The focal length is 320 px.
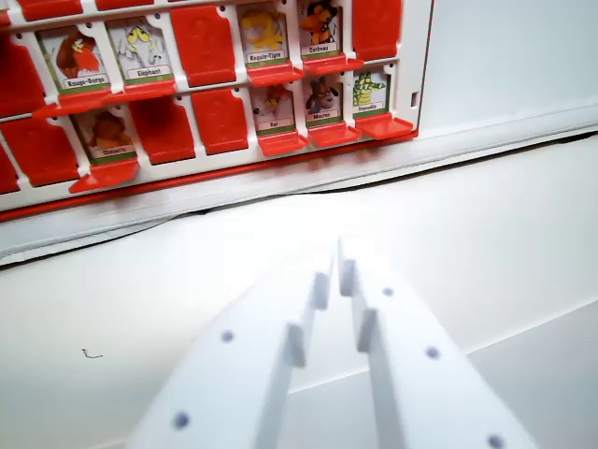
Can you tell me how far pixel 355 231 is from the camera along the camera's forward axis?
0.23m

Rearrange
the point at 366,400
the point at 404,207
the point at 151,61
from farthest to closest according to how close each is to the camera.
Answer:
the point at 404,207 > the point at 366,400 > the point at 151,61

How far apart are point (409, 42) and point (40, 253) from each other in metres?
0.25

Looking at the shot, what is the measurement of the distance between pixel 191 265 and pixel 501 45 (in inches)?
9.99

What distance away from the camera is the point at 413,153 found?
0.23 meters

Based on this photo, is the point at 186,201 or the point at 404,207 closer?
the point at 186,201

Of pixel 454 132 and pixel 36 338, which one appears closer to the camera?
pixel 36 338

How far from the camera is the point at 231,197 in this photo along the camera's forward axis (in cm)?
21.2

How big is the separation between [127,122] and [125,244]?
3.06 inches

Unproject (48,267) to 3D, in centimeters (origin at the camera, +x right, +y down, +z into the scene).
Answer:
(-15.5, 3.4, 19.9)

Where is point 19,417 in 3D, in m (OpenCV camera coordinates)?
(-0.157, 0.115, 0.176)

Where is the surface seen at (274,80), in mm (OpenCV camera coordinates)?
(-13, -66, 161)

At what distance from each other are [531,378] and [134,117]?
29.1 centimetres

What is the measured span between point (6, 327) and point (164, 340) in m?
0.09

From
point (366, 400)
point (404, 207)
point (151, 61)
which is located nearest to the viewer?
point (151, 61)

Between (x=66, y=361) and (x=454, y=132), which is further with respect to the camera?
(x=454, y=132)

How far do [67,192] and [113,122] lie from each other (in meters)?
0.05

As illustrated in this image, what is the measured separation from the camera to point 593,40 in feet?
0.77

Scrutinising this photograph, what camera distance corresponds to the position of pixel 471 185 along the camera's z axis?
0.812 feet

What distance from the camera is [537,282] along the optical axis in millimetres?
235

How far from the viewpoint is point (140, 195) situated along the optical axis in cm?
20.3

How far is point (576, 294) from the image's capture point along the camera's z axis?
236 mm

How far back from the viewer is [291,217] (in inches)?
8.85
